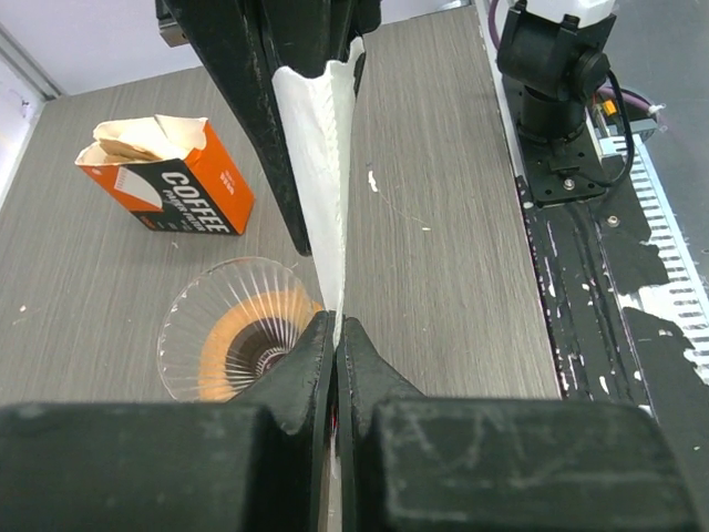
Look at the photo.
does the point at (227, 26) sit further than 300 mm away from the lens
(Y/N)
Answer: N
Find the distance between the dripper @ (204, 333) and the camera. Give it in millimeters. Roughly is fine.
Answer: 309
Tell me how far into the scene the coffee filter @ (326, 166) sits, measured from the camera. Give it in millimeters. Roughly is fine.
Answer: 132
